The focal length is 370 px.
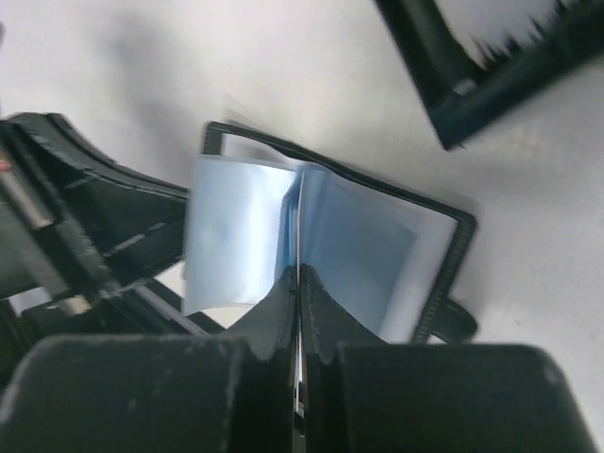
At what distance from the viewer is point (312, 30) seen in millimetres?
189

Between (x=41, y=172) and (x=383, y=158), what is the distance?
0.160 m

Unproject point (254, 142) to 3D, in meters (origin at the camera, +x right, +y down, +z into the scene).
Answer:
(-0.027, -0.046, 0.208)

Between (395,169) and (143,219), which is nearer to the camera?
(395,169)

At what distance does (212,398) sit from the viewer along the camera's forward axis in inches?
1.18

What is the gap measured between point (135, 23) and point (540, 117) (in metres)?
0.257

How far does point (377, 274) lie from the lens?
0.178m

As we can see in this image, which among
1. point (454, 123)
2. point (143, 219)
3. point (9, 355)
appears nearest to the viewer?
point (454, 123)

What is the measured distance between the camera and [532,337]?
14.9 centimetres

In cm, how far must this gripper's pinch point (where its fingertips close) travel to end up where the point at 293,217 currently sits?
3.0

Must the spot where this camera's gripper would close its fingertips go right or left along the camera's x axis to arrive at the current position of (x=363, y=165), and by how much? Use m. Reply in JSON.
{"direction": "right", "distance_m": 0.031}

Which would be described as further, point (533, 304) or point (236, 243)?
point (236, 243)

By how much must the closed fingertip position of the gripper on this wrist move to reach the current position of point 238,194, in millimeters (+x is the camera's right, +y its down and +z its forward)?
(-30, -31, 29)

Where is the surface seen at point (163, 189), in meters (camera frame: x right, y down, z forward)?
(-0.076, -0.018, 0.201)

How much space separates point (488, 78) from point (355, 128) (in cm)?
9.5

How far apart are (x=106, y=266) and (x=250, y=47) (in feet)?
0.469

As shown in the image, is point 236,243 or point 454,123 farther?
point 236,243

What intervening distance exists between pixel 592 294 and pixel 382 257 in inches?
3.19

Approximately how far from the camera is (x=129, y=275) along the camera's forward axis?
0.195 m

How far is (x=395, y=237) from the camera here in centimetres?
17.1

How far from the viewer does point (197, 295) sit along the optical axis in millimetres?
190

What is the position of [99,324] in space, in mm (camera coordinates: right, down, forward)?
(-195, 98, 348)

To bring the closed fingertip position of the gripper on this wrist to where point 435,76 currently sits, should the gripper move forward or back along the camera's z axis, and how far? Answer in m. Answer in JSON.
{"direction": "back", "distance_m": 0.034}

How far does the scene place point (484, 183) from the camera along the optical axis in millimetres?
148

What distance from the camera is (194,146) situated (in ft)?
0.825

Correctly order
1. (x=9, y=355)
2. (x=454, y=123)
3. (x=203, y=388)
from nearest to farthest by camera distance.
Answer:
(x=203, y=388)
(x=454, y=123)
(x=9, y=355)

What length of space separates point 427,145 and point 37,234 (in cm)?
18.2
